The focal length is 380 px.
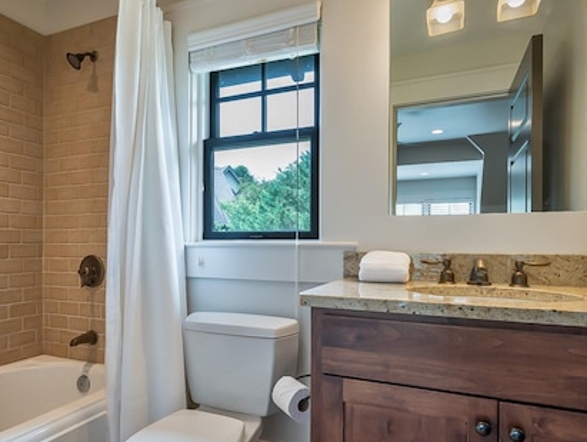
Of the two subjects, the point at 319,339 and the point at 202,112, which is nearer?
the point at 319,339

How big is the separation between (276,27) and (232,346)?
1356mm

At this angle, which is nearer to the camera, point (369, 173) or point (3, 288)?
point (369, 173)

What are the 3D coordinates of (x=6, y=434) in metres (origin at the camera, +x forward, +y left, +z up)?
(1.17, 0.97, -0.72)

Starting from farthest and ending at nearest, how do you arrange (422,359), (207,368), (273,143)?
(273,143) → (207,368) → (422,359)

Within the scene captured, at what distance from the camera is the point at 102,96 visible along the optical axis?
6.71 ft

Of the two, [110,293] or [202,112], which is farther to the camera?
[202,112]

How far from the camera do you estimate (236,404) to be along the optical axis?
1.45m

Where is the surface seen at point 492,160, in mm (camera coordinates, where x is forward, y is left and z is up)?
(1489, -716, 215)

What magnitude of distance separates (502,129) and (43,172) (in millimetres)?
2314

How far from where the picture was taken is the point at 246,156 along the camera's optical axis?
1.87 meters

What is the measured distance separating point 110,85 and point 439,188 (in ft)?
5.73

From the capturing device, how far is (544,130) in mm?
1438

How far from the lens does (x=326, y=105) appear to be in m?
1.63

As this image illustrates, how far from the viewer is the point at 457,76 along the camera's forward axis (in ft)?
5.07

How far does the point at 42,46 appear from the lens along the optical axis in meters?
2.17

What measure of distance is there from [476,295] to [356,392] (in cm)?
50

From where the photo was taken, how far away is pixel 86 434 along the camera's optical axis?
1.42m

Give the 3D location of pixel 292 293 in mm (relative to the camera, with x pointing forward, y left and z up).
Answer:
(1641, 15, -317)

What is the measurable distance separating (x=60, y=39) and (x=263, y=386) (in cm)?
221

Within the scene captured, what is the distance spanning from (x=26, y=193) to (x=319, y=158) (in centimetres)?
166

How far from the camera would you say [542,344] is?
87 cm

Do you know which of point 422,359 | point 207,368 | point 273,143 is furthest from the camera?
point 273,143
